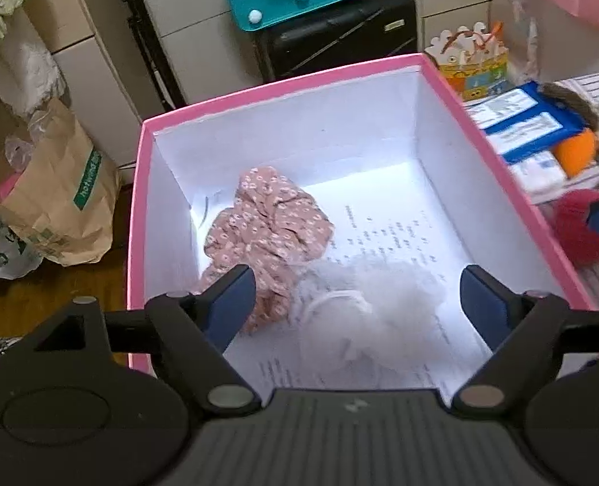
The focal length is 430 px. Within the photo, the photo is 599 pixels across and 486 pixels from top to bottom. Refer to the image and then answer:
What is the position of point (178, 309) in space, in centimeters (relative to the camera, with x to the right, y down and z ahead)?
(-3.1, 1.7, 10.6)

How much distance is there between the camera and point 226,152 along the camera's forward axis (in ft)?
0.991

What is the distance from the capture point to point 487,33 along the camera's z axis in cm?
109.5

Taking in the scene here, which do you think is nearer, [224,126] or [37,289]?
[224,126]

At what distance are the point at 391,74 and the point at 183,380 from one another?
10.02 inches

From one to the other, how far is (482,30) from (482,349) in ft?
3.860

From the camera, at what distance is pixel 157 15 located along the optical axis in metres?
0.815

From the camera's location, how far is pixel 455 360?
251mm

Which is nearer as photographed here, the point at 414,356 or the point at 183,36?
the point at 414,356

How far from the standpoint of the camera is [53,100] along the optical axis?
90.2cm

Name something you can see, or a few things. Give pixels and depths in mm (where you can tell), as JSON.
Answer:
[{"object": "black suitcase", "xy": [343, 31], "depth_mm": 763}, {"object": "pink floral scrunchie", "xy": [265, 223], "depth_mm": 294}, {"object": "red soft ball", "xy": [584, 229]}, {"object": "white mesh pouf", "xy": [377, 301]}, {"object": "pink box", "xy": [486, 149], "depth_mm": 210}]

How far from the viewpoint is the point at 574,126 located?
27.9 centimetres

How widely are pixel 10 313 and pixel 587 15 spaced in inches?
70.80

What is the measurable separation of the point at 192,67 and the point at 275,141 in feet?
2.542

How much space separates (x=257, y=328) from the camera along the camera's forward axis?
0.287 meters

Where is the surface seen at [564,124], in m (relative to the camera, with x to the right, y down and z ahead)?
(0.210, -0.089, 0.283)

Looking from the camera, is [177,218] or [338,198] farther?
[338,198]

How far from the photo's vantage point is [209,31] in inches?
35.00
